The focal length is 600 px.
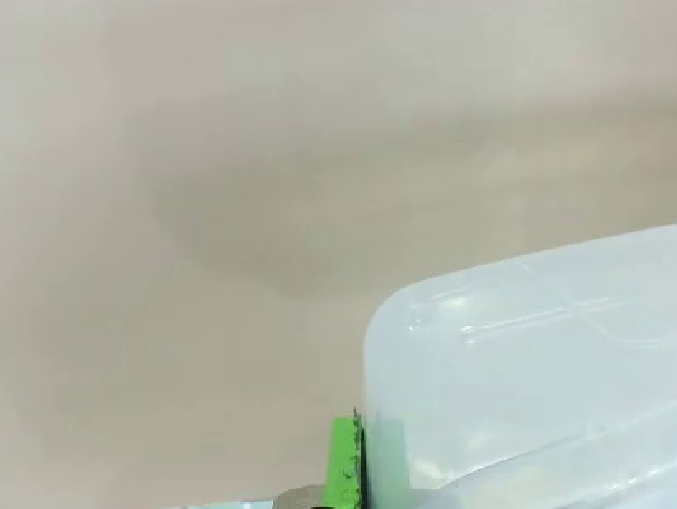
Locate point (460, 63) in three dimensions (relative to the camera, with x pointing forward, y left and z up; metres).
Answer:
(0.294, -0.062, 0.099)

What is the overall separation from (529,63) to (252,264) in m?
0.185

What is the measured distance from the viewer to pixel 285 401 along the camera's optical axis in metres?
0.361

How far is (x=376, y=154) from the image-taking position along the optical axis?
1.012 feet

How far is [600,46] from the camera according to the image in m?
0.294

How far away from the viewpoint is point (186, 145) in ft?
0.976

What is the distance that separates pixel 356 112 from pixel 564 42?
4.69 inches

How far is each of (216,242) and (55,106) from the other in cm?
11.5

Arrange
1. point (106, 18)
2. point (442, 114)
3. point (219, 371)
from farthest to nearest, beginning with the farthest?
point (219, 371), point (442, 114), point (106, 18)

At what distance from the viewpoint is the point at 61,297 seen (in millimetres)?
322

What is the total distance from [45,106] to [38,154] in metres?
0.026

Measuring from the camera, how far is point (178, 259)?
1.052 feet

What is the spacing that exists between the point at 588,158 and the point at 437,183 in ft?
0.298

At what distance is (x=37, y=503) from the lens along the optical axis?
38.1 centimetres

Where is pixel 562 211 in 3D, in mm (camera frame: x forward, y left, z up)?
(330, -129, 26)

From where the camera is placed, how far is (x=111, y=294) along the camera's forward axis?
1.062 feet

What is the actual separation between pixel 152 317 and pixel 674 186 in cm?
32.5

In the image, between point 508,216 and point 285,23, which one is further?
point 508,216

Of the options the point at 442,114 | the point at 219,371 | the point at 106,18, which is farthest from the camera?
the point at 219,371

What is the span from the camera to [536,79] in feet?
0.984

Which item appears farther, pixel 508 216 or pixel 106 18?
pixel 508 216

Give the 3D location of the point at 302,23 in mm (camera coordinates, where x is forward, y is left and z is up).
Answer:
(280, 17, 114)

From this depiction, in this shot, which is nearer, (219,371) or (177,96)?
(177,96)
